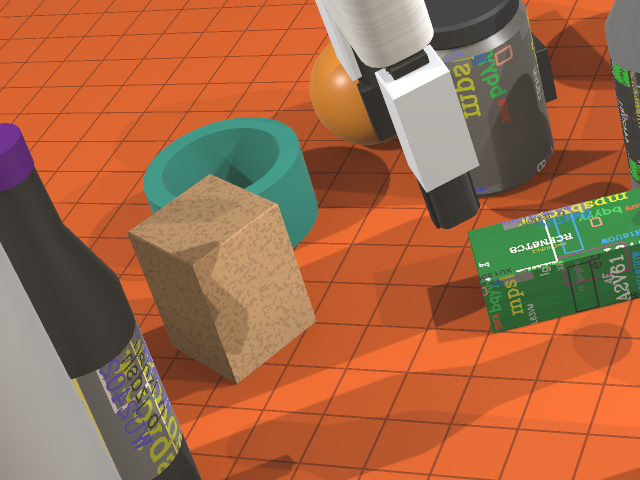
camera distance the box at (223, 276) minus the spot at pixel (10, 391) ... 35.9 cm
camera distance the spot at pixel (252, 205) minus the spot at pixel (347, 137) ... -15.8 cm
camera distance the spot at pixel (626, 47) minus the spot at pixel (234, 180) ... -18.4 cm
